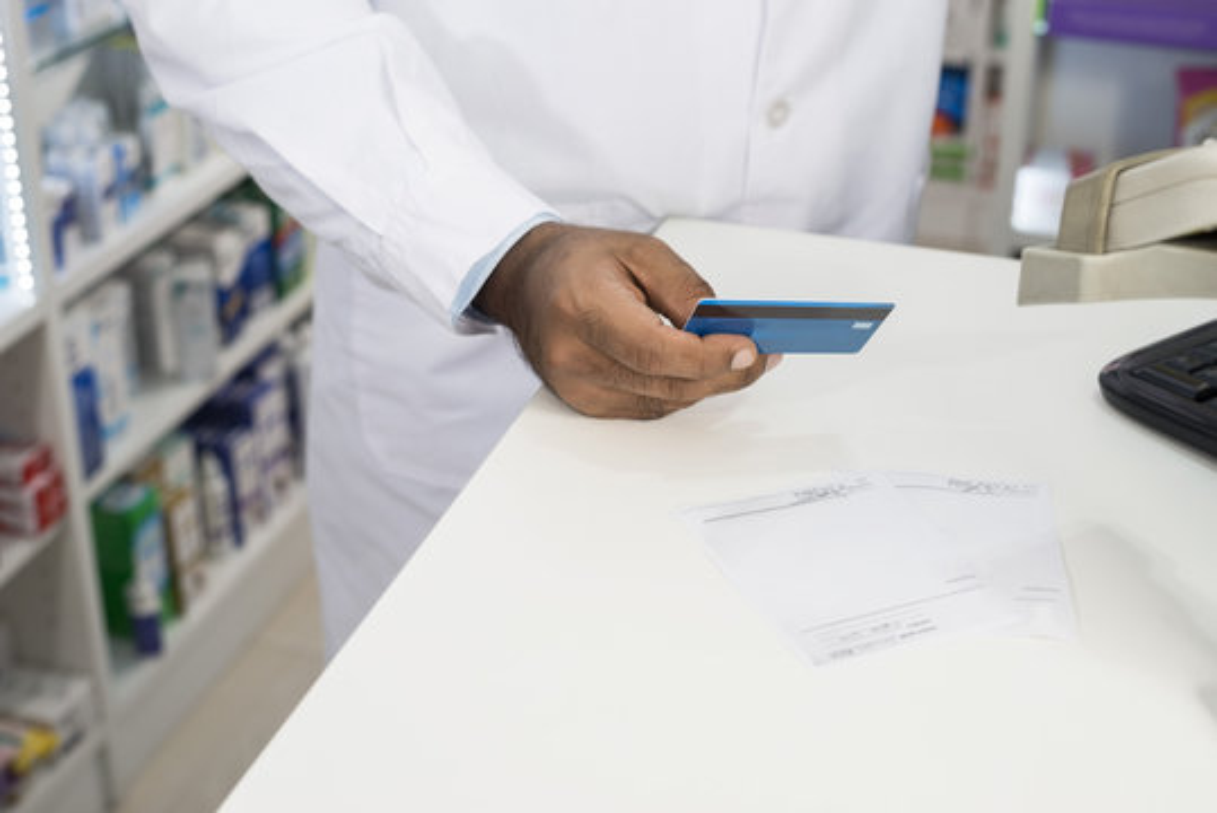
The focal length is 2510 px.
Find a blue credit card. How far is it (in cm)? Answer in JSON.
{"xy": [791, 324], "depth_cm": 108.6}
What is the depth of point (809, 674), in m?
1.010
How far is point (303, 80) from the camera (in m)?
1.191
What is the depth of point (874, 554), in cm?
107.6
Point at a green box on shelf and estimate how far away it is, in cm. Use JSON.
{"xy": [129, 549], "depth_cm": 182.8}
